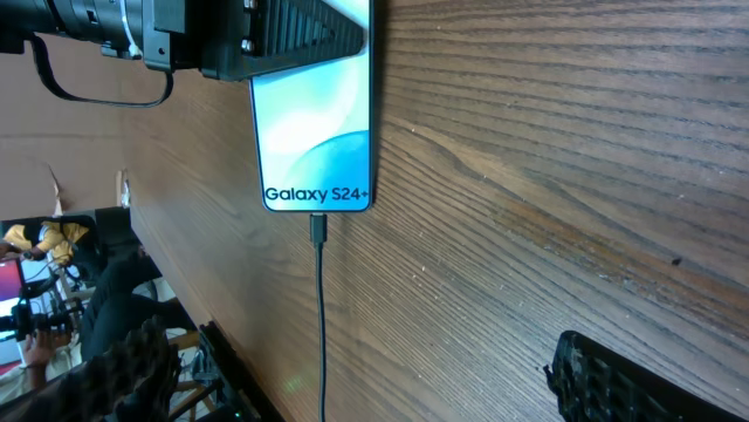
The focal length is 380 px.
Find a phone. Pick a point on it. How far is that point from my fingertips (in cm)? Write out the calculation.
Where the fingertips would meet: pixel (370, 348), depth ~ 9.5 cm
Phone: pixel (310, 99), depth ~ 23.4 cm
Ahead = object depth - fingertip depth = 23.4 - 9.5 = 13.9 cm
Right of the fingertips ~ -3.7 cm
Down from the fingertips ~ -10.3 cm
Total distance = sqrt(ahead**2 + right**2 + down**2) = sqrt(13.9**2 + (-3.7)**2 + (-10.3)**2) = 17.7 cm
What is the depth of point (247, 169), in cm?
38.9
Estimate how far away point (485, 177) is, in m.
0.20
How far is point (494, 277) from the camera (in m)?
0.21
